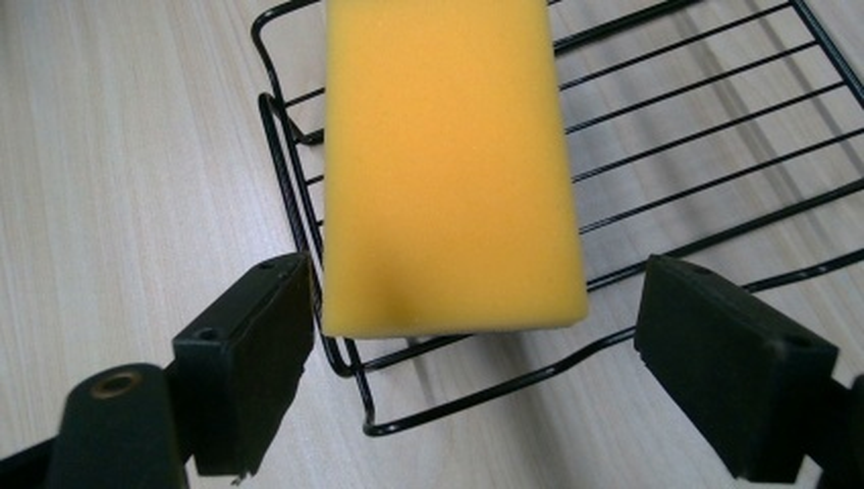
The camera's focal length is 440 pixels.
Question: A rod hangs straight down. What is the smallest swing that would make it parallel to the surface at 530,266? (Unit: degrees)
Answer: About 87 degrees

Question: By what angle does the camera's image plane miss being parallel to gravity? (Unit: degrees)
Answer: About 75 degrees

